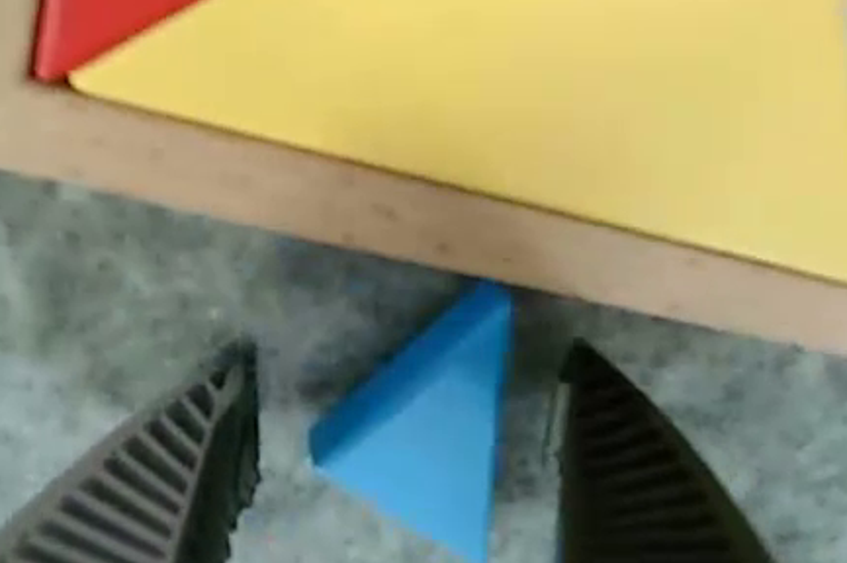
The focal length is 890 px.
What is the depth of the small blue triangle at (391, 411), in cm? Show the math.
Physical size ≈ 2.2 cm
Edge pixels: (334, 404), (497, 426)
Apparent size = √((497 − 334)² + (426 − 404)²) = 164 px
Distance = focal length × physical size ÷ apparent size = 890 × 2.2 ÷ 164 = 11.9 cm
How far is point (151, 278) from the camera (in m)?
0.110
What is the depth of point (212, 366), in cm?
11.5
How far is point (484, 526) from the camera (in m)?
0.127
